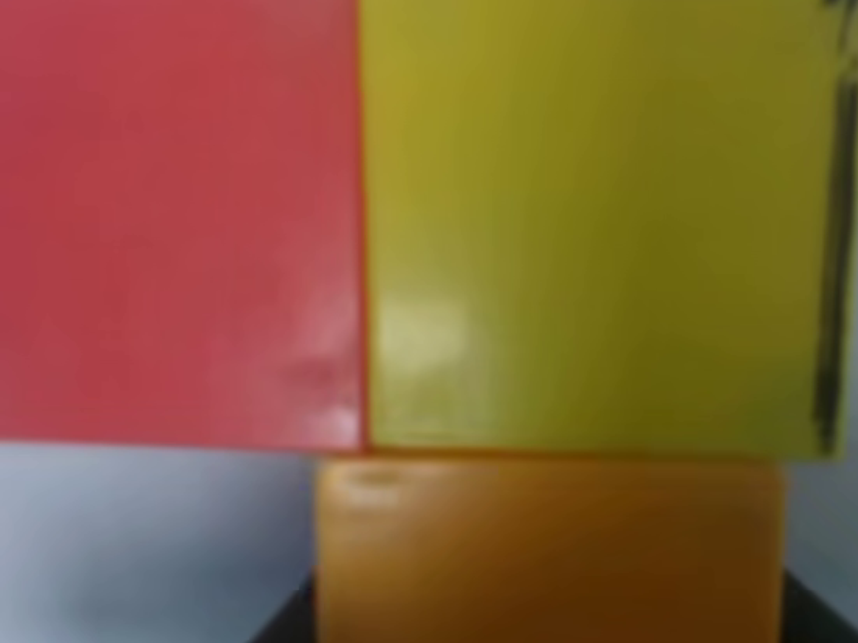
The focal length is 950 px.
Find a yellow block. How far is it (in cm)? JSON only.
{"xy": [600, 218], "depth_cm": 7.2}
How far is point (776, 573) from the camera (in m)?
0.081
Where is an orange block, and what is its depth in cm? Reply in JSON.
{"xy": [548, 592], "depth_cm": 8.1}
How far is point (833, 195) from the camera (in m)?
0.072
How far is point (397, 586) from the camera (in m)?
0.082
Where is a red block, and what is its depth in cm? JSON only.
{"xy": [181, 209], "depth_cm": 7.1}
